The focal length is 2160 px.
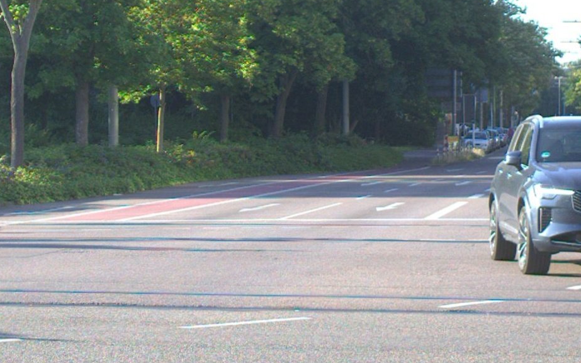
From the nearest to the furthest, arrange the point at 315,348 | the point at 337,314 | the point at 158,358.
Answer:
the point at 158,358
the point at 315,348
the point at 337,314

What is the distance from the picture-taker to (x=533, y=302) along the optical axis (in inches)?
779

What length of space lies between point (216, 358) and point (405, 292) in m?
6.83

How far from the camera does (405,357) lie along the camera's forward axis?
46.6 feet

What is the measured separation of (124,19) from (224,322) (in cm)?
4837

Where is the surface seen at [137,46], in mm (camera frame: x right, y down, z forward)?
(-4586, -4036, 64641)

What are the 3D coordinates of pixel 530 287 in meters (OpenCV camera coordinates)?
(2.35, 1.03, 21.16)

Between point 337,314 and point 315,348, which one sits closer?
point 315,348

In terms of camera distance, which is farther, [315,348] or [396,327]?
[396,327]

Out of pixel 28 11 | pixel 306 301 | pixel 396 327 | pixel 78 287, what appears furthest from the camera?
pixel 28 11

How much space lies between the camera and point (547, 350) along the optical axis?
14.8 meters

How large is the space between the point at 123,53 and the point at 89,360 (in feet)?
172

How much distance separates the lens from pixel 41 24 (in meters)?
57.8

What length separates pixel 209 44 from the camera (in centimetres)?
7341

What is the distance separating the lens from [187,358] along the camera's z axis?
13.9 meters

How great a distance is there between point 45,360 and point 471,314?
568cm

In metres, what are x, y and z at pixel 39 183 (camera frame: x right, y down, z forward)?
(-6.27, 0.05, 53.81)

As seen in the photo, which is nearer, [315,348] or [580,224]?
[315,348]

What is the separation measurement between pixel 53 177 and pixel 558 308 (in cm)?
3761

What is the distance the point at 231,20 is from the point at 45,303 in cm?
5597

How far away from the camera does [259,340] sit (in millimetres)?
15389

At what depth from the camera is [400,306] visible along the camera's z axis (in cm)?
1902

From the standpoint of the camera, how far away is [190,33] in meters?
73.9
